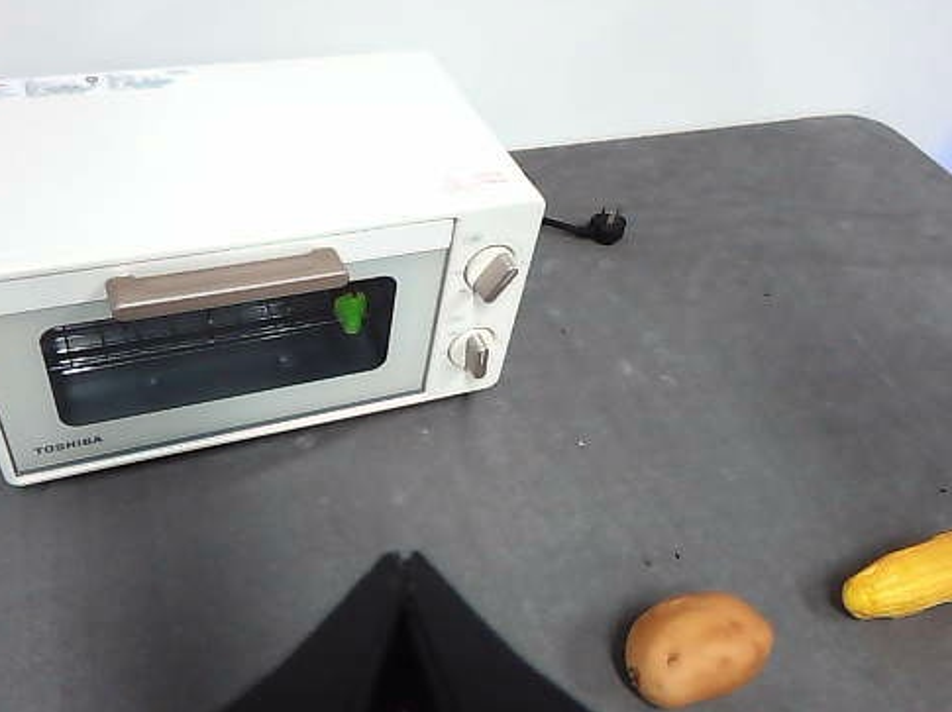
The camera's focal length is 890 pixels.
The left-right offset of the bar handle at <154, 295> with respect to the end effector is 137 millimetres left.
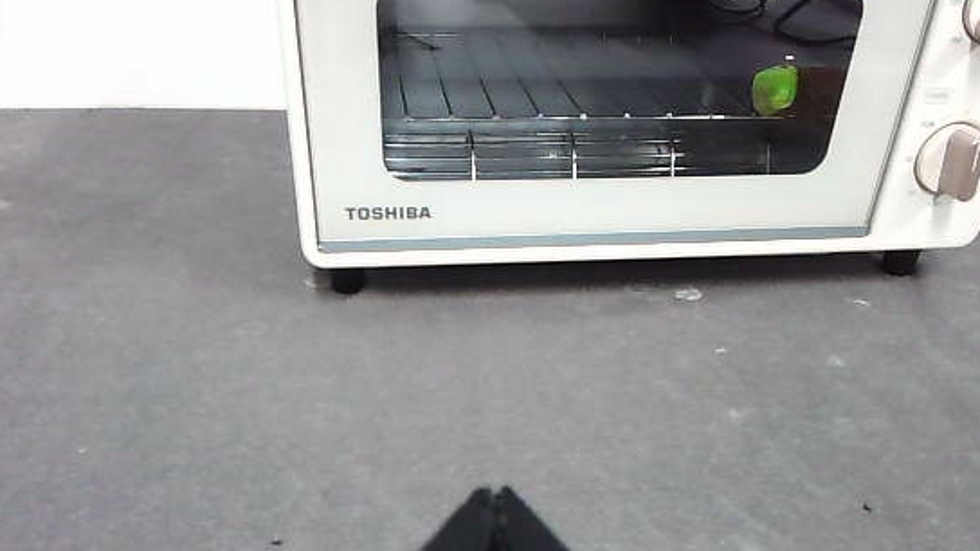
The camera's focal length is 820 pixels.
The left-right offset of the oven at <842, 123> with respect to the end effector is 172 millimetres right.
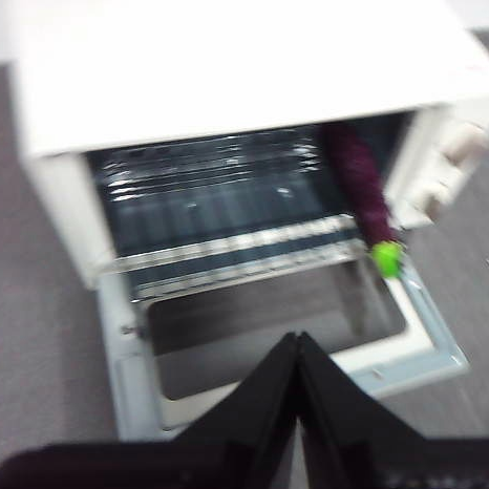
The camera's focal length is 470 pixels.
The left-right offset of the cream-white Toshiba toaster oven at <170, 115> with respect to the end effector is 83 millimetres left.
